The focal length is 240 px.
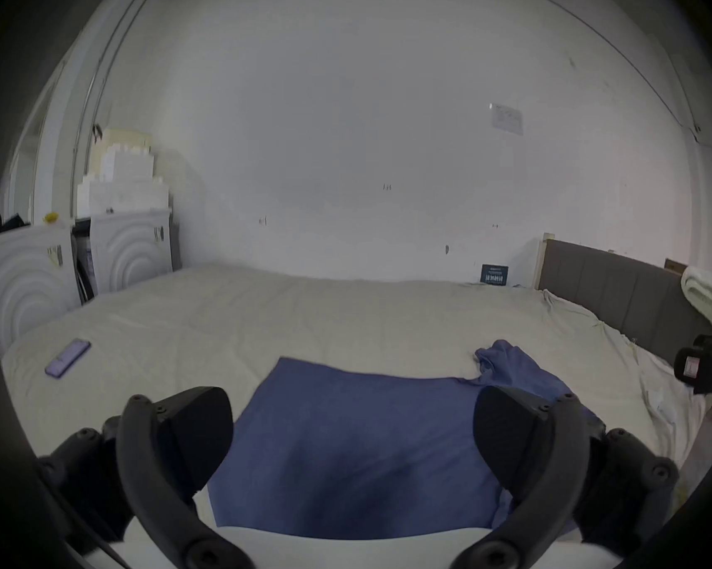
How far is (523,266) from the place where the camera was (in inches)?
45.69

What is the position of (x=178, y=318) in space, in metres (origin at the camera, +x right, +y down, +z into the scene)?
(-0.520, 0.106, 0.564)

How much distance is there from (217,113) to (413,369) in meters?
1.607

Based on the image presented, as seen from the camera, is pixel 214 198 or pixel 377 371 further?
pixel 214 198

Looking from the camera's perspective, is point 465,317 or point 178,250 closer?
point 465,317

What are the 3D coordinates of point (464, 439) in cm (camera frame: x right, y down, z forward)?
(16.7, 24.2, 29.4)

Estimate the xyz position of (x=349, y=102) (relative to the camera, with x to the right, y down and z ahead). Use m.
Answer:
(-0.032, -0.929, 0.974)

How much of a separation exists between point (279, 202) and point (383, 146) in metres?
0.606

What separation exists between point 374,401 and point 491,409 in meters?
0.342

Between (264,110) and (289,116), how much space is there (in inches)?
6.54

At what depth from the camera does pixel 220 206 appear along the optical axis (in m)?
1.161

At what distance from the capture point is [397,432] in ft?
1.038

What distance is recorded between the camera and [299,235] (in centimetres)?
118.9

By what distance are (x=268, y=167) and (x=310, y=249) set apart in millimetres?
500

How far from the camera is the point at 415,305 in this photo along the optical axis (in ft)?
2.734

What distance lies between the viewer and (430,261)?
1.188m

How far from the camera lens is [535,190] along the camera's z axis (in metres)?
1.031

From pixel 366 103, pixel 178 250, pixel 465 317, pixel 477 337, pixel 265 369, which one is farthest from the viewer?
pixel 178 250

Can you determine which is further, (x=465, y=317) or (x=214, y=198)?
(x=214, y=198)

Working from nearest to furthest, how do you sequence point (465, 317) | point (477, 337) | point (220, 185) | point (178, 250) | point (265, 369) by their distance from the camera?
1. point (265, 369)
2. point (477, 337)
3. point (465, 317)
4. point (220, 185)
5. point (178, 250)

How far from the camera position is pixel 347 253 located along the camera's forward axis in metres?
1.201

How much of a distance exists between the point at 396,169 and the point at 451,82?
2.072 ft

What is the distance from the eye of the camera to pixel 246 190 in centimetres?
113.3
